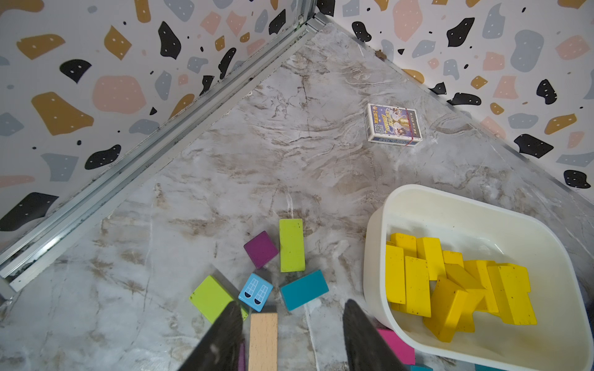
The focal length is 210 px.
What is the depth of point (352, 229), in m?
0.284
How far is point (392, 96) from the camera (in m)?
0.378
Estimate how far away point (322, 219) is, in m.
0.282
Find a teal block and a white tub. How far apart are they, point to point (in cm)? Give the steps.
Teal block: at (310, 286), depth ≈ 22.9 cm
White tub: at (479, 229), depth ≈ 29.4 cm
Gap across the image ≈ 24.9 cm
Depth gap = 29.4 - 22.9 = 6.5 cm
Distance = sqrt(gap across the image^2 + depth gap^2) = sqrt(24.9^2 + 6.5^2) = 25.7 cm
